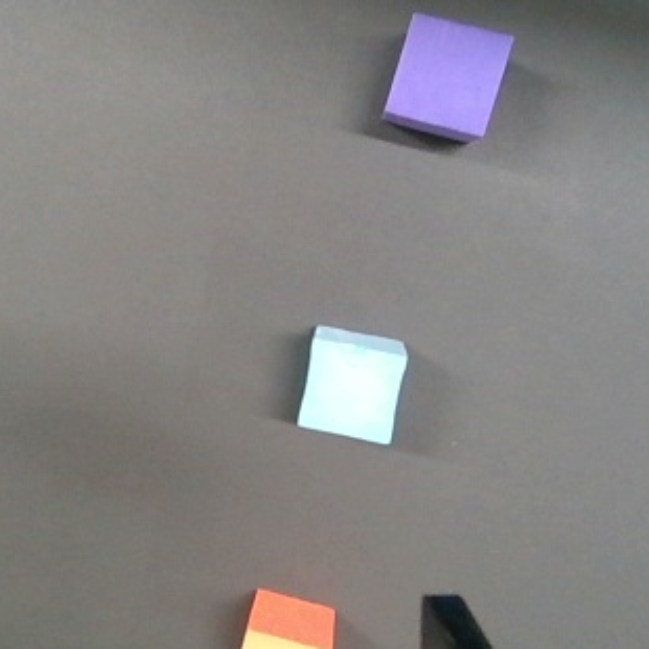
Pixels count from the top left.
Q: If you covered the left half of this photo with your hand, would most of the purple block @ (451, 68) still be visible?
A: Yes
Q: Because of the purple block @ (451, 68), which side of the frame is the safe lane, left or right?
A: Left
